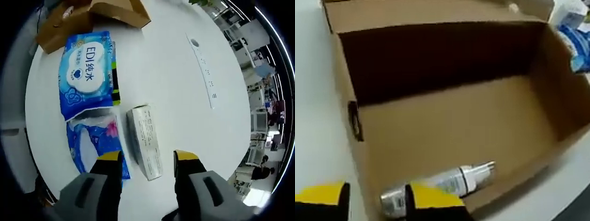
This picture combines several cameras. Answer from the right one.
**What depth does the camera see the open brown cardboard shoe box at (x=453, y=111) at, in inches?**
10.6

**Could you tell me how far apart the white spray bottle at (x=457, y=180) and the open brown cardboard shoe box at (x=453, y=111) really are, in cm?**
9.1

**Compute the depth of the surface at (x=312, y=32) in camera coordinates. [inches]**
9.7

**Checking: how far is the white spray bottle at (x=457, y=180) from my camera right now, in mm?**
202

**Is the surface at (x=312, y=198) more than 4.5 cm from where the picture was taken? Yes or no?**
yes

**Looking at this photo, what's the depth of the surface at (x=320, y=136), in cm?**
20.0

